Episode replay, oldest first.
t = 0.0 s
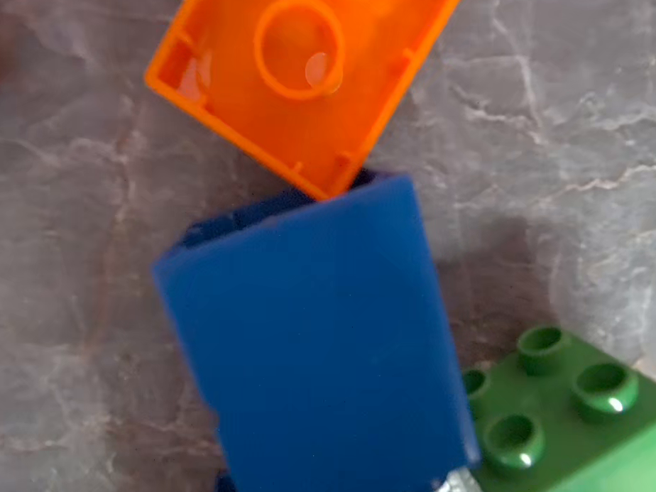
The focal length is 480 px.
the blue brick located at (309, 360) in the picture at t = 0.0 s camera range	0.059 m
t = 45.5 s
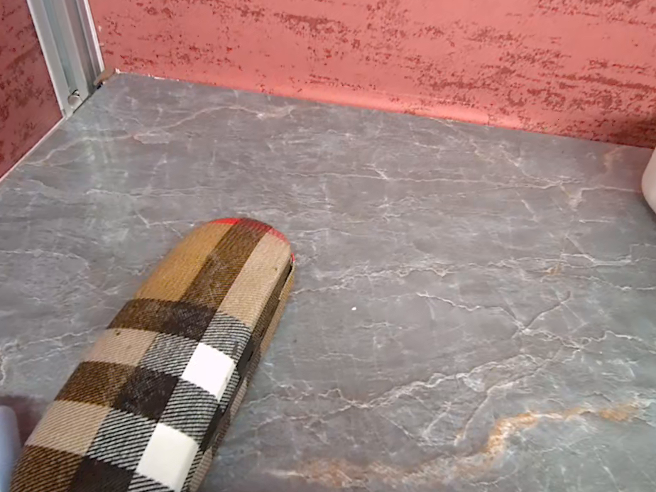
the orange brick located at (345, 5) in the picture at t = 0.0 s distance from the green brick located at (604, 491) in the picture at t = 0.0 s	0.076 m
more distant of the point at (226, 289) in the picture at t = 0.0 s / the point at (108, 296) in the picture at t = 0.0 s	the point at (108, 296) in the picture at t = 0.0 s
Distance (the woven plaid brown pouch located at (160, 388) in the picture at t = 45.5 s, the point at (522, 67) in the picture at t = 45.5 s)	0.379 m
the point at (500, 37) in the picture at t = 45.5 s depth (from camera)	0.398 m
